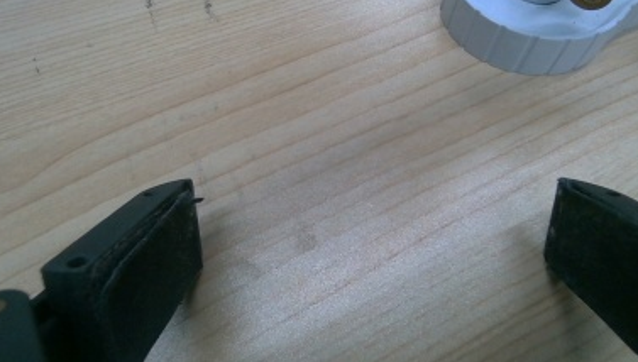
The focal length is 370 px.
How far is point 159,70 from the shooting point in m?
0.12

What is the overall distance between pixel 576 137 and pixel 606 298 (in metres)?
0.06

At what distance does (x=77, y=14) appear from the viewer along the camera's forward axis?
0.14m

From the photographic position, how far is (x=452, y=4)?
122 mm

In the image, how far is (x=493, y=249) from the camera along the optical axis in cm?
9.4

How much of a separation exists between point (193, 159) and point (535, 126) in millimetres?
104

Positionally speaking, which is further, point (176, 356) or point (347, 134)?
point (347, 134)

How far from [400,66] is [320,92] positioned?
0.03 metres

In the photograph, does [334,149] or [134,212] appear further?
[334,149]

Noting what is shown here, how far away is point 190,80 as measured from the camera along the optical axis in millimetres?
122

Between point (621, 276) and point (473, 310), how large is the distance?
0.03 m

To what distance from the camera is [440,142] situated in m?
0.11

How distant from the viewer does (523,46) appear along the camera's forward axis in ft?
0.36

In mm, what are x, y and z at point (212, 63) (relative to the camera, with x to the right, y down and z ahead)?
(-36, -40, 125)

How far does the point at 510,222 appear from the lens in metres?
0.10

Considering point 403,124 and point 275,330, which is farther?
point 403,124

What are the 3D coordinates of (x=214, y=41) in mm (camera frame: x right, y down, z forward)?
(-37, -49, 130)

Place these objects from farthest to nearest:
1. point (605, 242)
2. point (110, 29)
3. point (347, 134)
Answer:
point (110, 29) > point (347, 134) > point (605, 242)

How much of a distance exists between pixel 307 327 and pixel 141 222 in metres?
0.04

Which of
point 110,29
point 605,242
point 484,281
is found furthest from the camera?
point 110,29

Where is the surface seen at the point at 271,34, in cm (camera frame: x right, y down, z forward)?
(-1.7, -5.2, 13.0)

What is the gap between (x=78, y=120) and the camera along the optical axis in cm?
11.6

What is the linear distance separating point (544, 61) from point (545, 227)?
5.4 cm
